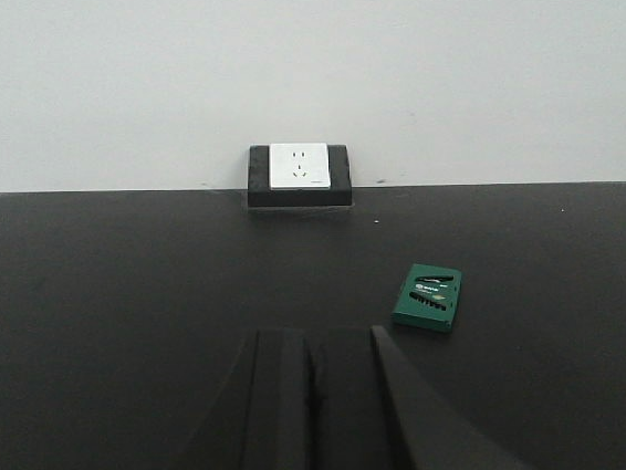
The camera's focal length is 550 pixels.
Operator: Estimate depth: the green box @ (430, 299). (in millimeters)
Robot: Approx. 500 mm
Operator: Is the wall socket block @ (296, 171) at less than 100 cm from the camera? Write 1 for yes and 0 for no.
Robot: 1
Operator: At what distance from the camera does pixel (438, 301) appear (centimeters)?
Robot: Approx. 50 cm
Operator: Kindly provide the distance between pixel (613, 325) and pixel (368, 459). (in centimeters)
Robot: Approx. 48 cm
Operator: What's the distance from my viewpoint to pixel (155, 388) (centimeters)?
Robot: Approx. 40 cm
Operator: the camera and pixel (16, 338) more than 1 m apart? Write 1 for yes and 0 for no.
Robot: 0
